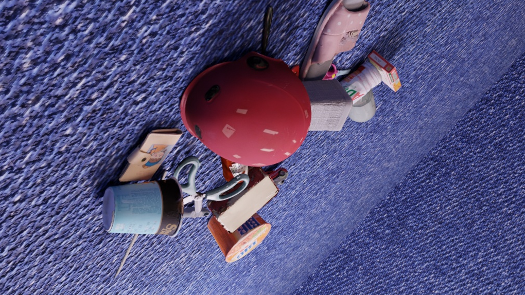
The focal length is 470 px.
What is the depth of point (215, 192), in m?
0.975
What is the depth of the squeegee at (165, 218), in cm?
104.6
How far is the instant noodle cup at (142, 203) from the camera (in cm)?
85.1
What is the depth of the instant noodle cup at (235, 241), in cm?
127.4
